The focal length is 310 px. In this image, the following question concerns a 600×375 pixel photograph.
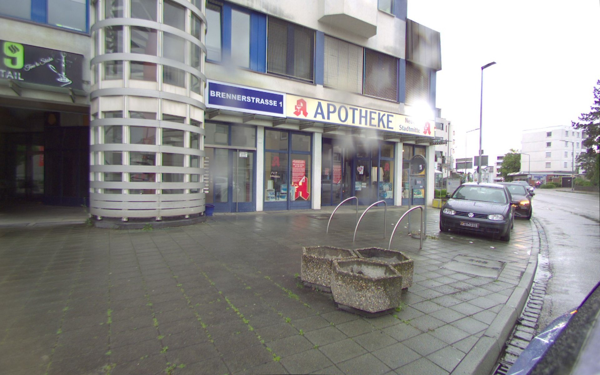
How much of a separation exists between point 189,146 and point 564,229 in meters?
11.6

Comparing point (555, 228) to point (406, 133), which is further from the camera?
point (406, 133)

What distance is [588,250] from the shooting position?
275 inches

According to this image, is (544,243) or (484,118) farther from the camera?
(484,118)

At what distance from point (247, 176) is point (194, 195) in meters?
4.64

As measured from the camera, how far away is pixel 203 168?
934cm

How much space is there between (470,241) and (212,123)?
8.56m

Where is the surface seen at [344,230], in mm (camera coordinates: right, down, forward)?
(1288, 1169, 8182)

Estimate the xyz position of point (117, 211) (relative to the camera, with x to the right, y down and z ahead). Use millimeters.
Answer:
(-4181, 624, 7266)

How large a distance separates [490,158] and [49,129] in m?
22.8

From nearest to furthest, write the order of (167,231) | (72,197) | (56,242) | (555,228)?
1. (56,242)
2. (167,231)
3. (555,228)
4. (72,197)

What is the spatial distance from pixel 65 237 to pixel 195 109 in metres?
4.07

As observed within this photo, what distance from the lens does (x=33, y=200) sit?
14.2m

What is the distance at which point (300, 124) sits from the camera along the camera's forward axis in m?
12.0

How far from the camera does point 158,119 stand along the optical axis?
24.4ft

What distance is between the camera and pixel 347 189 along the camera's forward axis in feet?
55.9

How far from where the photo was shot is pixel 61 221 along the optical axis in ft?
26.8

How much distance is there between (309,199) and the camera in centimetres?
1256

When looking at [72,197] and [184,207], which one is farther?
[72,197]

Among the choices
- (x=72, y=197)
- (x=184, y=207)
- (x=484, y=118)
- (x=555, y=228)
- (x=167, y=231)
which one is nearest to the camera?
(x=167, y=231)

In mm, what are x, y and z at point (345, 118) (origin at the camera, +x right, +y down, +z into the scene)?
(2053, -2635, 12988)

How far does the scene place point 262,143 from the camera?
11.4 metres

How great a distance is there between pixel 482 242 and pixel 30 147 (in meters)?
18.2
